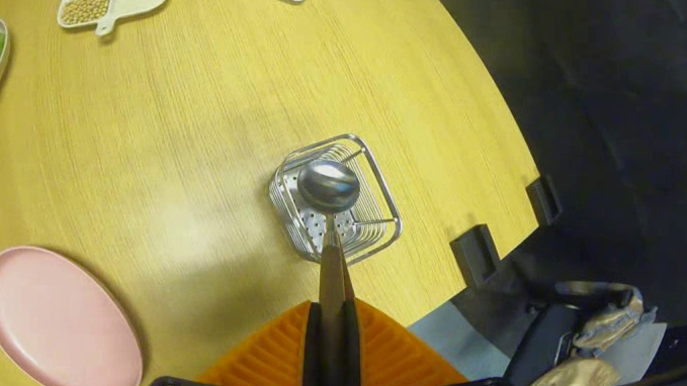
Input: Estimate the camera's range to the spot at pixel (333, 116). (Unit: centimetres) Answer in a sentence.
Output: The spot at pixel (333, 116) lies at roughly 38 centimetres from the camera.
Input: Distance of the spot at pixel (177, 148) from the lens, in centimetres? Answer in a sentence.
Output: Measured from the camera, the spot at pixel (177, 148) is 30 centimetres away.
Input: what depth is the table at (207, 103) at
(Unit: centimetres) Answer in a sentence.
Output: In camera coordinates, the table at (207, 103) has a depth of 32 centimetres.
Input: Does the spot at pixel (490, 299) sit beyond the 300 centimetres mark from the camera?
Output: No.
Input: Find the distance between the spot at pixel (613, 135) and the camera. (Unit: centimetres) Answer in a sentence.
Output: In camera coordinates, the spot at pixel (613, 135) has a depth of 53 centimetres.
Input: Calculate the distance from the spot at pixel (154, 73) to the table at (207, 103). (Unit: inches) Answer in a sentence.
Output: Measured point to point, the spot at pixel (154, 73) and the table at (207, 103) are 3 inches apart.
